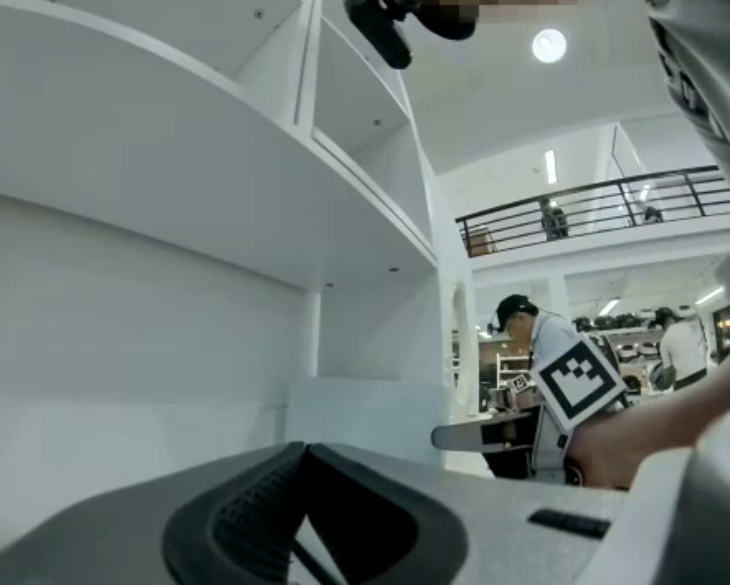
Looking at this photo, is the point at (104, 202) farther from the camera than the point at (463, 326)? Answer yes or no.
no
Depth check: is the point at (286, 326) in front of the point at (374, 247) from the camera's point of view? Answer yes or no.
no
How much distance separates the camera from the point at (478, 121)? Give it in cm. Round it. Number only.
318
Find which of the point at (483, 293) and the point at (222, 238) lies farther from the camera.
point at (483, 293)
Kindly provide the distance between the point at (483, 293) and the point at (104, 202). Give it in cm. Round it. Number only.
428
